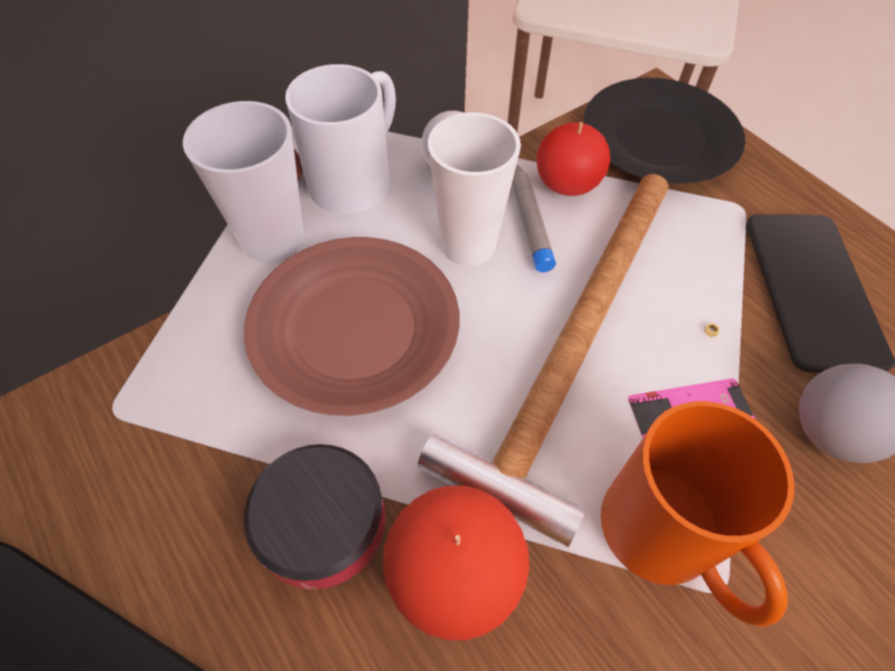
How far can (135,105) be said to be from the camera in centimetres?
73.1

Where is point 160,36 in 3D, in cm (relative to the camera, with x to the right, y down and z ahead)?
(-31.9, -33.2, 69.3)

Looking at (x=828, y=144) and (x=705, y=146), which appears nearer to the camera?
(x=705, y=146)

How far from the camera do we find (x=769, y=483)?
1.121 ft

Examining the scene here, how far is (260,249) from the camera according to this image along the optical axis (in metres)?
0.512

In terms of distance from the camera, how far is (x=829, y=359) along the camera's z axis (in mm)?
473

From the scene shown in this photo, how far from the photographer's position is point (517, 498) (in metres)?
0.396

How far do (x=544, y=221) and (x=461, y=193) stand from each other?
0.436 feet

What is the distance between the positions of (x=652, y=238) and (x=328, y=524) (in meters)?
0.364

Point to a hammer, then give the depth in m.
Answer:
(550, 390), 0.438 m

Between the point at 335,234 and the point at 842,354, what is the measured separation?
418mm

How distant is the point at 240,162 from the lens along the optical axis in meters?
0.504

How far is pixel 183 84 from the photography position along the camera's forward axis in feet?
2.451

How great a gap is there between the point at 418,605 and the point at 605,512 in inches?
5.60

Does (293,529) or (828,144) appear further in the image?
(828,144)

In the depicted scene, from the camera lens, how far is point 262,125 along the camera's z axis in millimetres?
482

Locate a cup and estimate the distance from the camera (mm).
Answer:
(255,189), 449 mm

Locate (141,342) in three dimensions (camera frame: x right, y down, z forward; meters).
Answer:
(-0.239, 0.005, 0.488)

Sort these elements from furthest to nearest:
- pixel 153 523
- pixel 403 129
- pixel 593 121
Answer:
pixel 403 129 → pixel 593 121 → pixel 153 523
